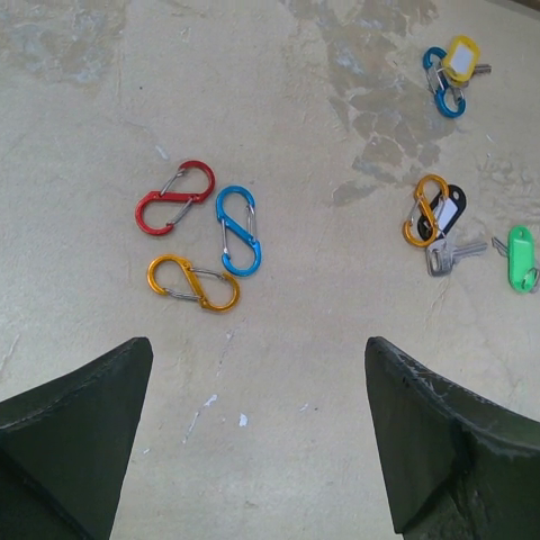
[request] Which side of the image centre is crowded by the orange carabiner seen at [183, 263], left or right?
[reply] left
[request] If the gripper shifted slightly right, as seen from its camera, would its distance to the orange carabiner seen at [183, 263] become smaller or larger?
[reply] larger
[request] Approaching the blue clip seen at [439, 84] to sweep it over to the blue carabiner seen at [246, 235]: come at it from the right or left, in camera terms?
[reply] right
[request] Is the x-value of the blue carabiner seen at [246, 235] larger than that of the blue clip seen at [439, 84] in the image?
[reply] no
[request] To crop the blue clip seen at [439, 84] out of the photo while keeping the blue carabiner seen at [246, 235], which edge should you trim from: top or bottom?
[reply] top
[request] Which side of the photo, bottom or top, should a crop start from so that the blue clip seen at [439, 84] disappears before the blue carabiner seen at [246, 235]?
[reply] top
